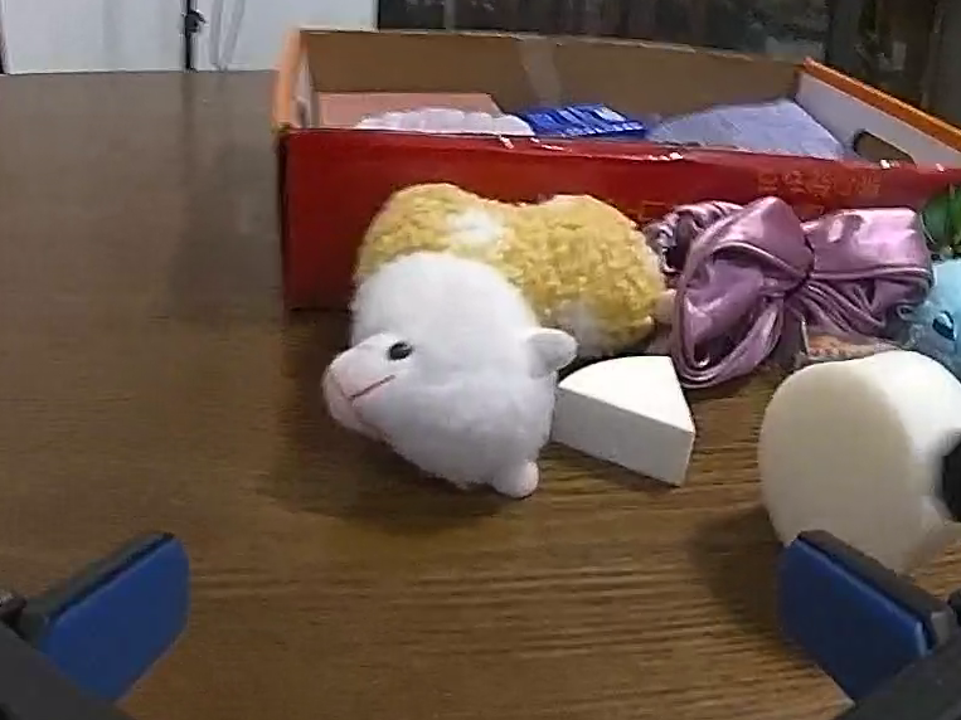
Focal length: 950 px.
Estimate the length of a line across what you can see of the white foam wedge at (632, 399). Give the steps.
Physical span ≈ 3.6 cm
Edge pixels: (611, 465), (647, 355)
Span in pixels = √((647 − 611)² + (465 − 355)²) = 116 px
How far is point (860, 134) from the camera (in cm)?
50.0
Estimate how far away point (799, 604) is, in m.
0.13
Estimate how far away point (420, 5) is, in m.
2.06
